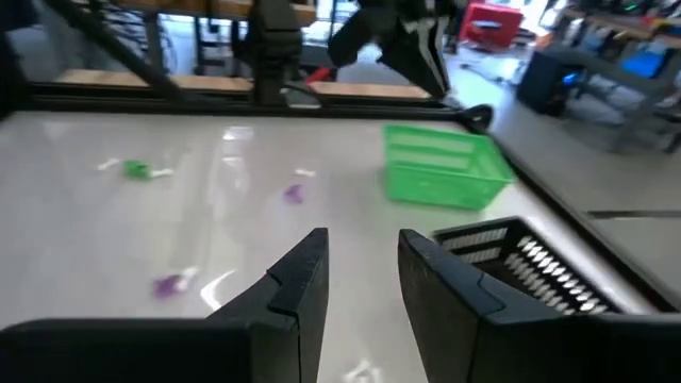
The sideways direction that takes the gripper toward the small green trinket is left.
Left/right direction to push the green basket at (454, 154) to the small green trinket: left.
